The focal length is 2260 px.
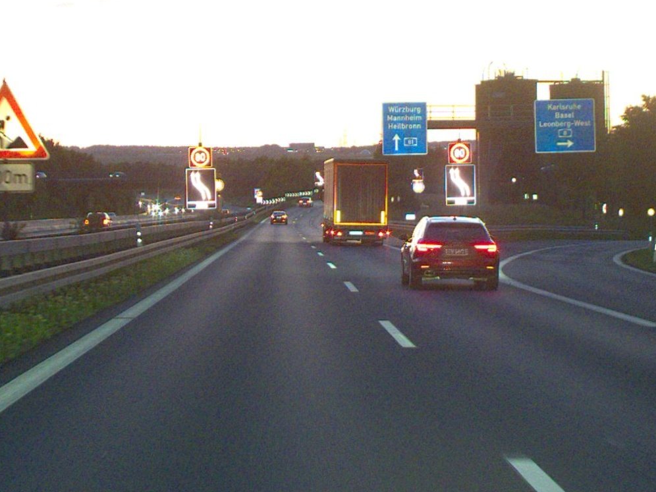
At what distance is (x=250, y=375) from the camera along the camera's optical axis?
67.3ft

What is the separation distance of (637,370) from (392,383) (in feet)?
10.5

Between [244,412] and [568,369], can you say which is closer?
[244,412]

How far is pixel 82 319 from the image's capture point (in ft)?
98.9

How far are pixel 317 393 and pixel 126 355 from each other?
201 inches

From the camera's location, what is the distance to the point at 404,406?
17630 millimetres

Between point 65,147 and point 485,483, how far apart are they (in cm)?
1817

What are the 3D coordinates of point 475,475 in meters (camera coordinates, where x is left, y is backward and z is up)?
(-0.85, -12.94, -1.30)

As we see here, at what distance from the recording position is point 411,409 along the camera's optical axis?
17.3m

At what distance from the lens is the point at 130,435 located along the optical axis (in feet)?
49.5

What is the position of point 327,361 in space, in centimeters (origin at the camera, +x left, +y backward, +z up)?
(1, -2262, -115)

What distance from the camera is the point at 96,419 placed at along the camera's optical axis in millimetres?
16290

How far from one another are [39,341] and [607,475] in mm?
13140

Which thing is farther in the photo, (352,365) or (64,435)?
(352,365)

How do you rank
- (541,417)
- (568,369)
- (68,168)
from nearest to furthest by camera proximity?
(541,417), (568,369), (68,168)

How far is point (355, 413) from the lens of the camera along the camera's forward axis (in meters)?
16.8

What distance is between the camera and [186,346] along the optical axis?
24.8 metres

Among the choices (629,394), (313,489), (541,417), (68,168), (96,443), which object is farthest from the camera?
(68,168)

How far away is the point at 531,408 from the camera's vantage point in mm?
17485

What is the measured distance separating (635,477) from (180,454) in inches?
117

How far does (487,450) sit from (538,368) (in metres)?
7.65

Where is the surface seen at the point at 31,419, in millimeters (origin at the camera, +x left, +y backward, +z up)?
(2131, -16210, -1242)

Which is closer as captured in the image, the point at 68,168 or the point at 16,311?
the point at 16,311
